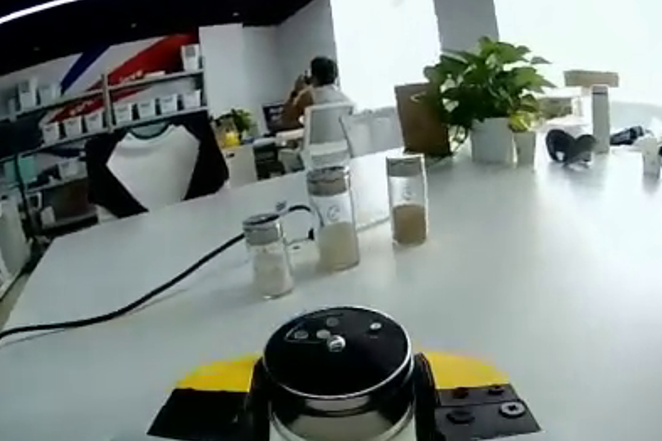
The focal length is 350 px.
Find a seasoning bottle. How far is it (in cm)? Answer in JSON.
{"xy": [263, 236], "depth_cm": 36.8}
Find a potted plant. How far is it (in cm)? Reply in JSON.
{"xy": [480, 93], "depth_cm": 87.5}
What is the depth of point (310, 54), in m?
4.636
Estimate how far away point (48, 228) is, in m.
3.360
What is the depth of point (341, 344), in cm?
9.3
